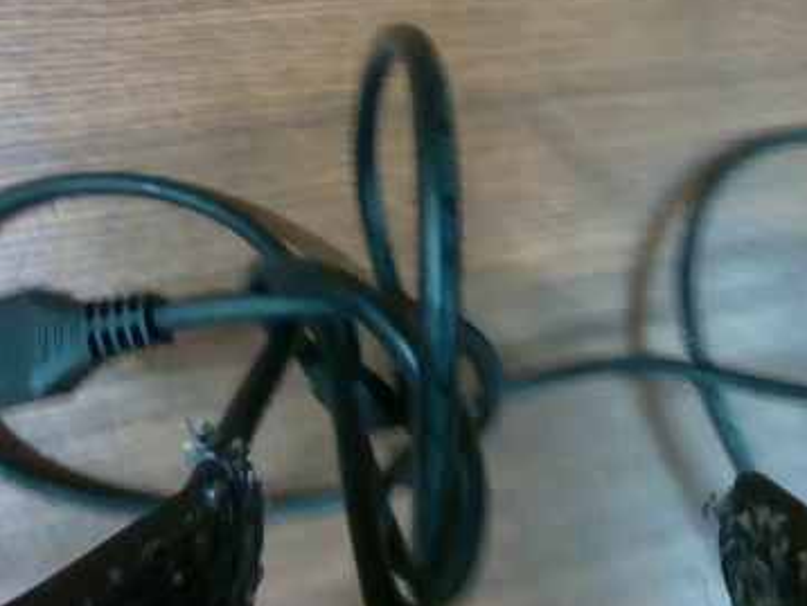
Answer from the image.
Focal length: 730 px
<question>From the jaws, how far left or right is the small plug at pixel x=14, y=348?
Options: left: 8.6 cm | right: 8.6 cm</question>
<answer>left: 8.6 cm</answer>
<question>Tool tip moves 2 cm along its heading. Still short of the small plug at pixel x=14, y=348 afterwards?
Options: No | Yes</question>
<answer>Yes</answer>
